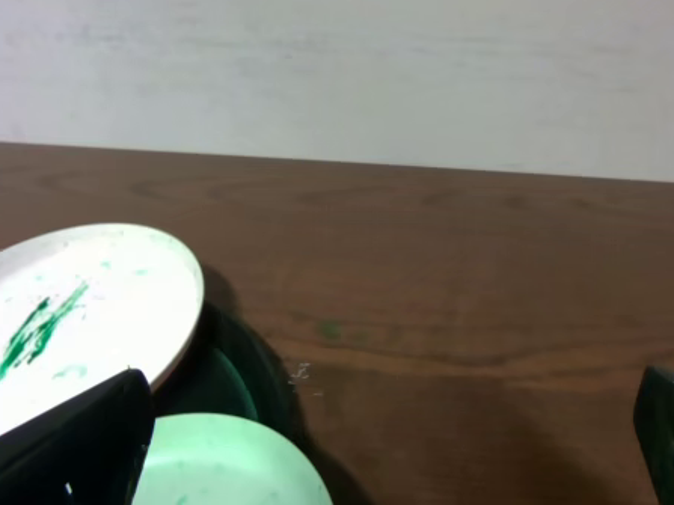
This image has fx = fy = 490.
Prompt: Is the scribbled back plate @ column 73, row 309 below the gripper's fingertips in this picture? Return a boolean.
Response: false

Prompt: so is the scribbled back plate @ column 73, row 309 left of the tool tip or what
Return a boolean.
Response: true

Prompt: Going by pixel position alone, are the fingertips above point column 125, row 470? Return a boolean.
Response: true

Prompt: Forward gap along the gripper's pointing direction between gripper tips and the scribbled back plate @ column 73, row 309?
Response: about 20.8 centimetres

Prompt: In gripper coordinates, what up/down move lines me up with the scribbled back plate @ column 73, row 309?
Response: down: 11.6 centimetres

